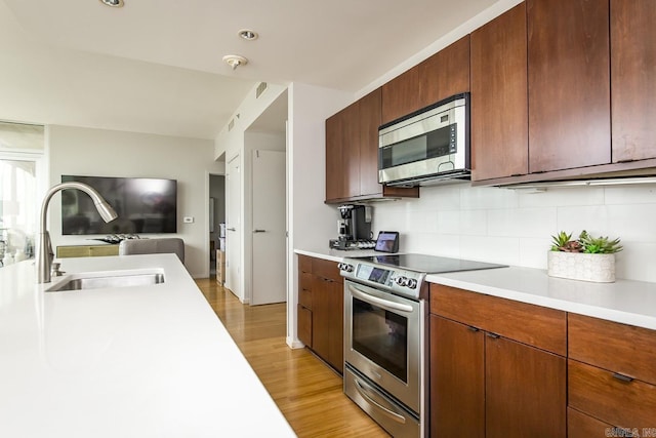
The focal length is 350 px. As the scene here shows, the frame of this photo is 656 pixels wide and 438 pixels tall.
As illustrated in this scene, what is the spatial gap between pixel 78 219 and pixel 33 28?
14.4 ft

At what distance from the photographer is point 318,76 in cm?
307

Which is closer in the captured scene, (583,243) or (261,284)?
(583,243)

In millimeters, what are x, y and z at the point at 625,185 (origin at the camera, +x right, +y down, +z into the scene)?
(1267, -144, 1497)

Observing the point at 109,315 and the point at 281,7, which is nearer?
the point at 109,315

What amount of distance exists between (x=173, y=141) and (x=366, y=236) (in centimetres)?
482

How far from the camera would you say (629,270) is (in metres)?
1.49

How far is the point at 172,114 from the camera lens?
5195mm

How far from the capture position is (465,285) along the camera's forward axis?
1.50 meters

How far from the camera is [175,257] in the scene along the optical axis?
2.56 metres

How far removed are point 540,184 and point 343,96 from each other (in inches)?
87.5

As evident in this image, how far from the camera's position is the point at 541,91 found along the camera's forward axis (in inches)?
58.7

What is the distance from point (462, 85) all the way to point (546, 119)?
539 mm

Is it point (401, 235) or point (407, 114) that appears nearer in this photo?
point (407, 114)

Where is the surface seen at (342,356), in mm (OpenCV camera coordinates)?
(104, 958, 2455)

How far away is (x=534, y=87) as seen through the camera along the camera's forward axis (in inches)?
59.8

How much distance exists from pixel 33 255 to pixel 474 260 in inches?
274

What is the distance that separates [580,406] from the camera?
1.12 metres

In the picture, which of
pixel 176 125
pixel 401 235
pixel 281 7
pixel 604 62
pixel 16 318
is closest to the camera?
pixel 16 318

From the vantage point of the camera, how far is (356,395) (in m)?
2.19

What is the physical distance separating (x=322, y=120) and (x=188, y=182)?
416 centimetres

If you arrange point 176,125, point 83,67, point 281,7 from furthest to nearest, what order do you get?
point 176,125, point 83,67, point 281,7

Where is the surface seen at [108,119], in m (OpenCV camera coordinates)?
(-3.43, -1.55, 5.48)
